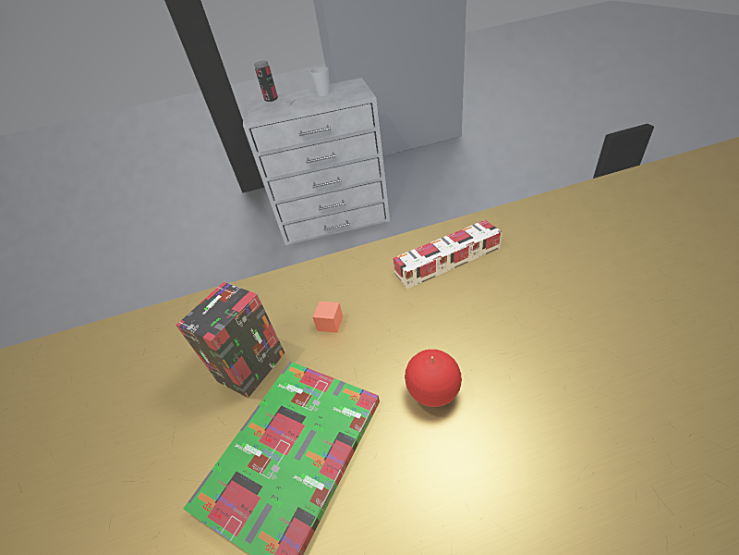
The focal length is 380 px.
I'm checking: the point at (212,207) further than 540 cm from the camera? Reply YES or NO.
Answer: NO
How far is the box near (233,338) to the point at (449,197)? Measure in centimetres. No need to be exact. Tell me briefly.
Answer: Straight line: 169 cm.
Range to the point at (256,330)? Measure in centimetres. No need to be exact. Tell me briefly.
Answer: It's about 49 cm away.
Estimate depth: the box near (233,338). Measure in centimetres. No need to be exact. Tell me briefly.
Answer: Somewhere near 45 cm.
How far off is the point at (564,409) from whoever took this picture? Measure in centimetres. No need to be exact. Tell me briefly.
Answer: Maybe 44 cm.
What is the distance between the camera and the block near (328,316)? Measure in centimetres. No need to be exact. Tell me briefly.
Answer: Maybe 55 cm.
